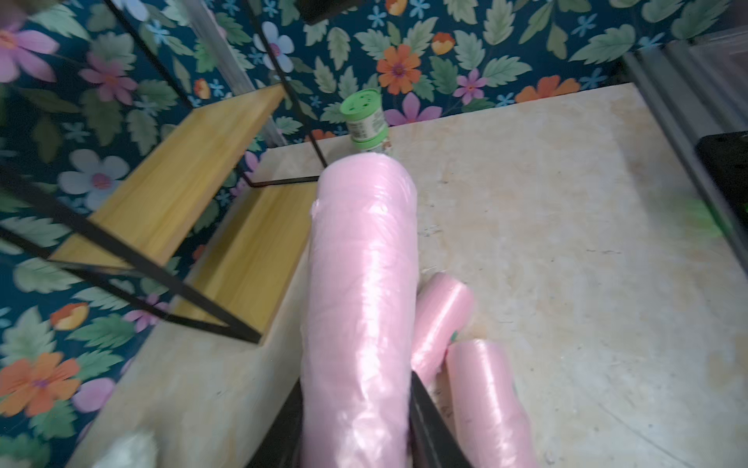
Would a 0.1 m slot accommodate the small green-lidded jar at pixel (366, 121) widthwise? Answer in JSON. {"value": true}
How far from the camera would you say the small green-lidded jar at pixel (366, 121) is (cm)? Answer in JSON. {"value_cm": 42.0}
